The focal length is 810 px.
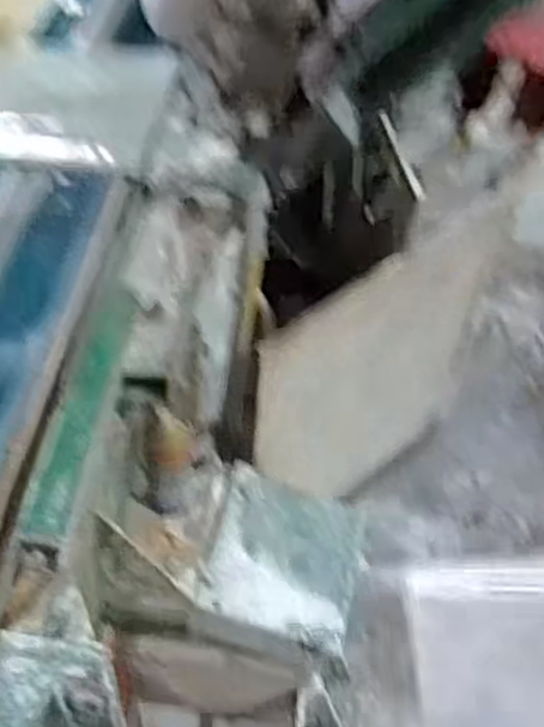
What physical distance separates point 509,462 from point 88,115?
103.6cm

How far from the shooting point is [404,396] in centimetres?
146.5

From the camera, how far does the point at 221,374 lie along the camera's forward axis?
1.421 m

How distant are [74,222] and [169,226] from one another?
12.7 cm

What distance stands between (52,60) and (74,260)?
0.419 m

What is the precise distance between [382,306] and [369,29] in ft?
1.178

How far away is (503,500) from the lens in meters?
1.638

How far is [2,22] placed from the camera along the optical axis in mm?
1258

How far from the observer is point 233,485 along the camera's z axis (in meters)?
1.209

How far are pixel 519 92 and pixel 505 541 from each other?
3.983 ft

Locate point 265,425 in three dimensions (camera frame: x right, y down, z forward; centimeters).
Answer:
(-1.2, 9.5, 120.8)

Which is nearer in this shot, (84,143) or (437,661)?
(437,661)

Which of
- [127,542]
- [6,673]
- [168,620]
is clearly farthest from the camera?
[168,620]

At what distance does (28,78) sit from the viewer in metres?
1.250

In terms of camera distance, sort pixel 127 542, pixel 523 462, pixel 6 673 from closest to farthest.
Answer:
pixel 6 673, pixel 127 542, pixel 523 462

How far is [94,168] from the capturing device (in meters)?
1.121

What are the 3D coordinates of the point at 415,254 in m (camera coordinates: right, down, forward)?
(0.203, -0.147, 1.266)

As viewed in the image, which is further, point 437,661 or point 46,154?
point 46,154

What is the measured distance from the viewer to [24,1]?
1257mm

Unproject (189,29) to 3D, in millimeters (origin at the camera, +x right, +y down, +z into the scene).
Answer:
(-131, -486, 1329)

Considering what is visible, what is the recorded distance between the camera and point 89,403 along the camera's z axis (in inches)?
33.10

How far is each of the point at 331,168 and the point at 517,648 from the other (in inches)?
43.95
